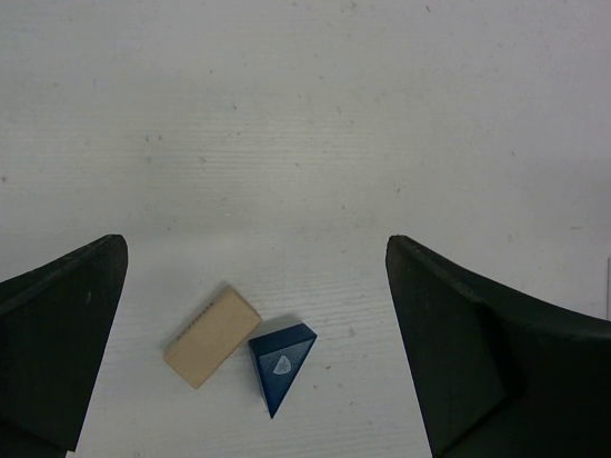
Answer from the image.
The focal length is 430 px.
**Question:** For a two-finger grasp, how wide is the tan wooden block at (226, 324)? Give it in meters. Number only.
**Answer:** 0.031

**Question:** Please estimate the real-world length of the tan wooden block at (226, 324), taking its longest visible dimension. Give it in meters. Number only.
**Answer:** 0.059

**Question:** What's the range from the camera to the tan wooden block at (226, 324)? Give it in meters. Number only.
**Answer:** 0.271

